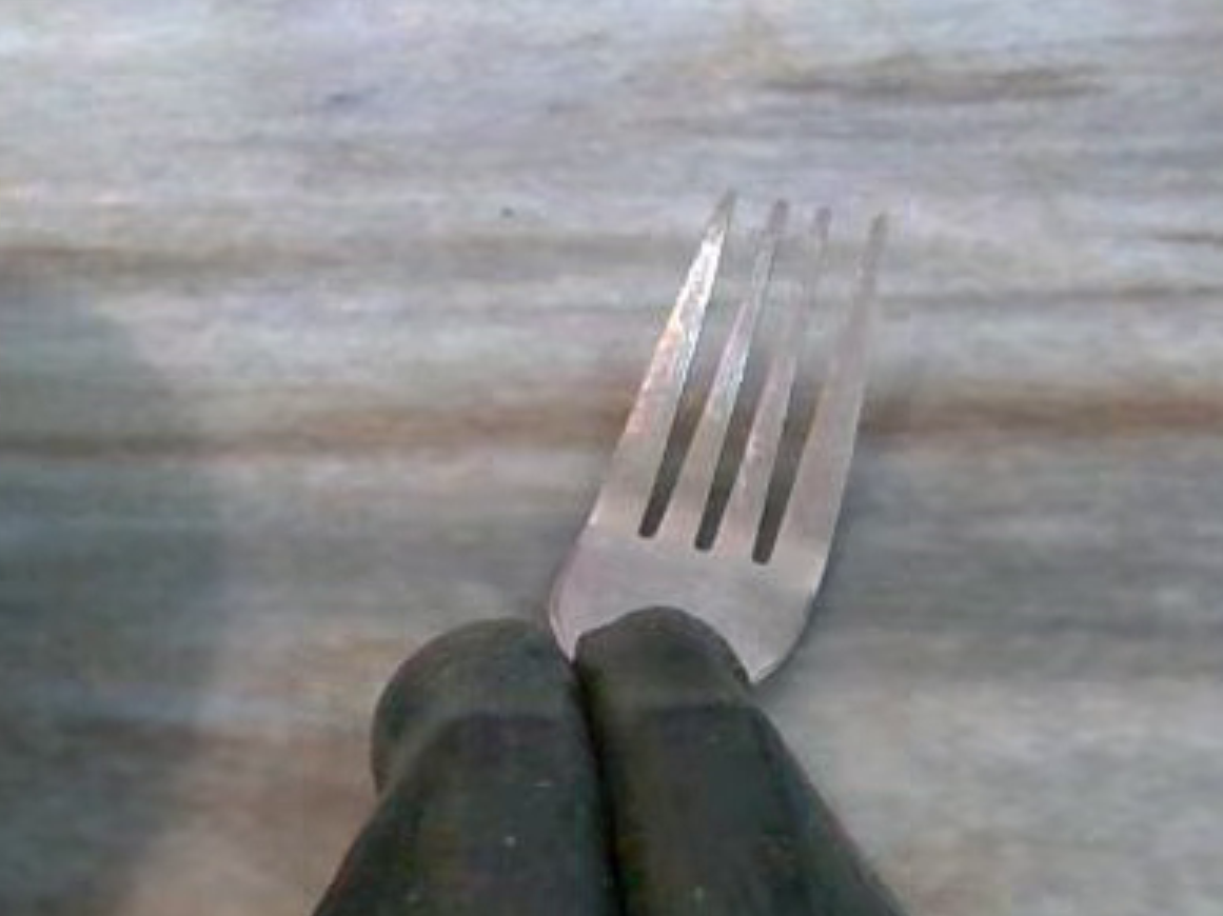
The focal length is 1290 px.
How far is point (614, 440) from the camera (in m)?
0.127
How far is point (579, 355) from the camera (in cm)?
13.7
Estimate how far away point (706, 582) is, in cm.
11.4
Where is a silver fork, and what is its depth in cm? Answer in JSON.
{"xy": [741, 560], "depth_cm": 11.5}
